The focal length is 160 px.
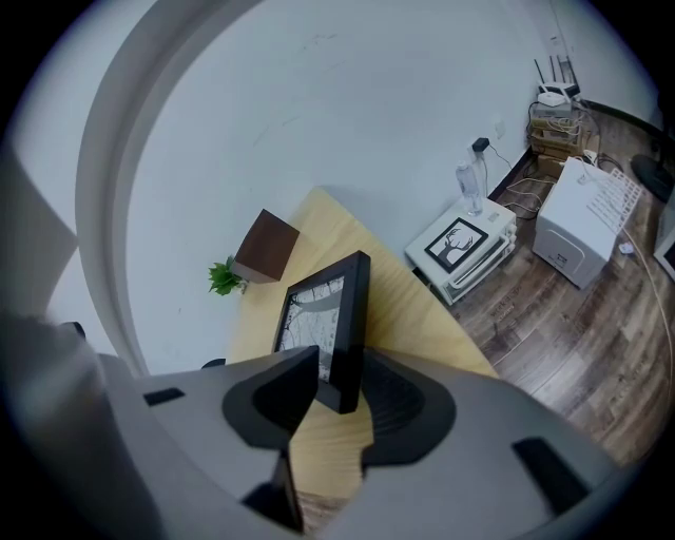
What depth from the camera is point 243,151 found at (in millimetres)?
371

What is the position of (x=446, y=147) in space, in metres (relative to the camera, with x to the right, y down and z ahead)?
(0.440, -0.500, 0.476)

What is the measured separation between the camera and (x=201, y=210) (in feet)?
1.424

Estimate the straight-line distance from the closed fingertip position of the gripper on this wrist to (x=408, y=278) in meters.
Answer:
0.081

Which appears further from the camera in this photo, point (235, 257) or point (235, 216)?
point (235, 216)

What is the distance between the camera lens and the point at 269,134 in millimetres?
363

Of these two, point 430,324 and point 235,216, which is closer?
point 430,324

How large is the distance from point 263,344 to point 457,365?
0.302 metres

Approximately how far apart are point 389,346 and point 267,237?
0.309m

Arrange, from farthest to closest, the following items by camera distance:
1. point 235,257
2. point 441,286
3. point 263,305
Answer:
point 441,286
point 263,305
point 235,257

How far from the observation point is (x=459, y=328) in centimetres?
8.2

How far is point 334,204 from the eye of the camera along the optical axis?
11.76 inches

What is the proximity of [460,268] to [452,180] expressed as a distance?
1.345 ft

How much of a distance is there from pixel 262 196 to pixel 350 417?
58.0cm

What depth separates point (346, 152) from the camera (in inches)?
17.54

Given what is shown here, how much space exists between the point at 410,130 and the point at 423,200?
0.951ft

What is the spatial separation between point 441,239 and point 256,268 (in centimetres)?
68.0

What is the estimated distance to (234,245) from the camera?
0.545m

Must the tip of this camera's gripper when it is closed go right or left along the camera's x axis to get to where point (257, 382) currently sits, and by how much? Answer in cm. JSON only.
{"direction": "left", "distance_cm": 2.7}

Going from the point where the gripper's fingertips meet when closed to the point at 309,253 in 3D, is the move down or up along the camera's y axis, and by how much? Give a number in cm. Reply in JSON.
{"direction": "up", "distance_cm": 8.2}

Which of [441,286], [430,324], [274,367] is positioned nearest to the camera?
[274,367]

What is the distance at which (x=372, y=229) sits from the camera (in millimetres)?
646

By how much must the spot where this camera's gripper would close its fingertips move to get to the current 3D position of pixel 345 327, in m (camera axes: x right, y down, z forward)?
(0.012, -0.013, 0.001)

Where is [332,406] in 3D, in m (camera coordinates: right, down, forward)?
(-0.004, 0.094, 0.090)

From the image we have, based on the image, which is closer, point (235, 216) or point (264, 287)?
point (264, 287)

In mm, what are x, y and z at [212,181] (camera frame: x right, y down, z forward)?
(-404, -284, 395)

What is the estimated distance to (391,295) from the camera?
128mm
